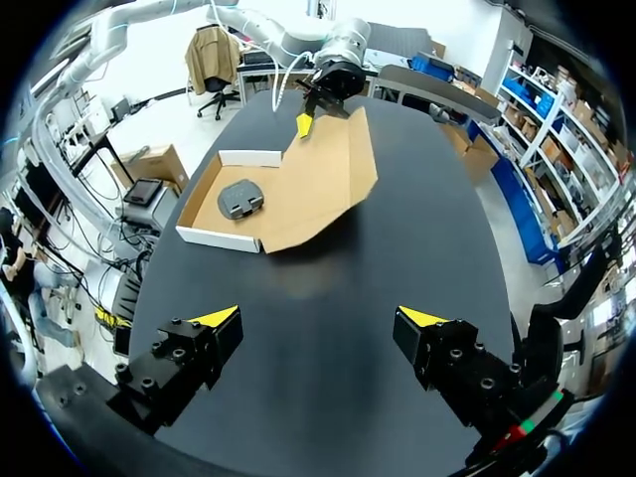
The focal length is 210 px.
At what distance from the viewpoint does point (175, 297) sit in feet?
0.84

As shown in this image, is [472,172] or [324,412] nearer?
[324,412]

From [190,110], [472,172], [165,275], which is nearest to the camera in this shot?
[165,275]

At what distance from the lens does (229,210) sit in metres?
0.33

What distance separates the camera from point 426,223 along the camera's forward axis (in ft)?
1.19

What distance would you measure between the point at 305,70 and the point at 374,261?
1.35m

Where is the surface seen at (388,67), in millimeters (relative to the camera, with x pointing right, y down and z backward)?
(538, -1373, -1184)

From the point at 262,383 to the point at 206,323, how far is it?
0.20 metres

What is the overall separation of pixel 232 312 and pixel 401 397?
26.5cm

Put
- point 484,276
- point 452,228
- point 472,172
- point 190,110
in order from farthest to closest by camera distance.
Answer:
point 190,110
point 472,172
point 452,228
point 484,276

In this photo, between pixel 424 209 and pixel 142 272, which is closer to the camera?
pixel 424 209

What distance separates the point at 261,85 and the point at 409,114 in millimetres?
2475

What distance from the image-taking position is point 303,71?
3.396 feet

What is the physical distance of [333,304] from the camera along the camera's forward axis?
27.7 centimetres

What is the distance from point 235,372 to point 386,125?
68.7 centimetres

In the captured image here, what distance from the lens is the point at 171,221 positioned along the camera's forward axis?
32.3 centimetres

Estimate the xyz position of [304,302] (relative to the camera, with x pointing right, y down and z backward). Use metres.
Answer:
(-0.022, 0.087, -0.276)

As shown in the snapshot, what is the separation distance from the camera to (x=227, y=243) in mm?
294

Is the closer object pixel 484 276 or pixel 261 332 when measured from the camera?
pixel 261 332

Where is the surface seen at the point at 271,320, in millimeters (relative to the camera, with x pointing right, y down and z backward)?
(-65, 108, -259)

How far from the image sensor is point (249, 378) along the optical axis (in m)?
0.22

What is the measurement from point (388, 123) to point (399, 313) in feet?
2.05

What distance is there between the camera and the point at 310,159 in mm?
298
